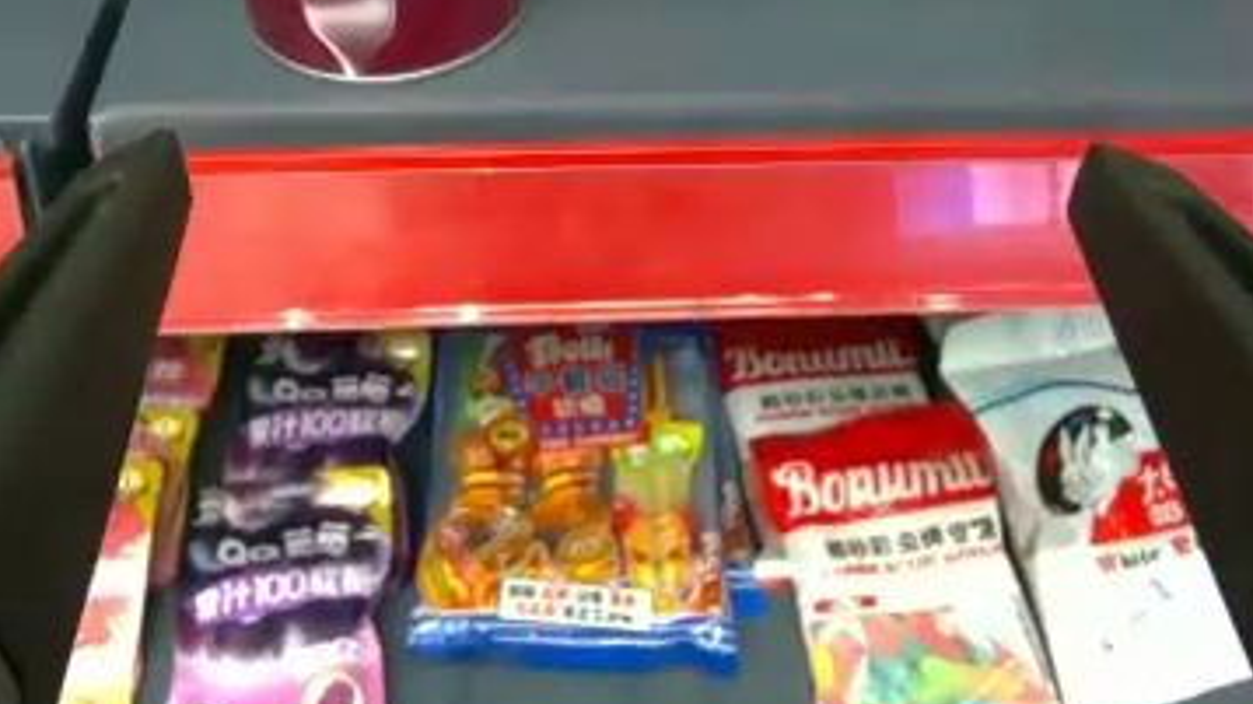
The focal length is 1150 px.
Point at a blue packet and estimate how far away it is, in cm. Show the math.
Position in the image: (572, 541)
Endpoints: (432, 499), (722, 499)
Apparent size = 722 − 432 = 290 px
Physical size ≈ 15.3 cm
Depth = focal length × physical size / apparent size = 1150 × 15.3 / 290 = 60.7 cm
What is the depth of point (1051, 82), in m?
0.25
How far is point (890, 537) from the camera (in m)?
0.58
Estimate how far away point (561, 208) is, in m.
0.24
